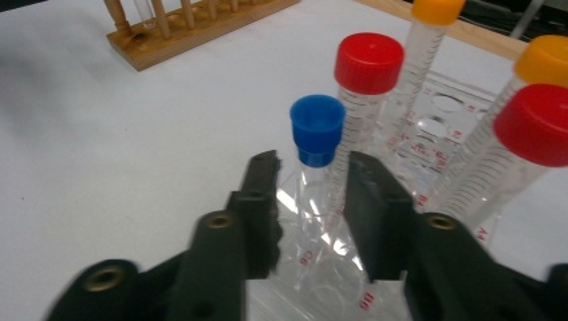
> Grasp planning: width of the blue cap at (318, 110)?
1.1 centimeters.
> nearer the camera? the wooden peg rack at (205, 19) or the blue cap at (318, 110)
The blue cap.
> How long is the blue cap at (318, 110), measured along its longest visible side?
1.9 centimeters.
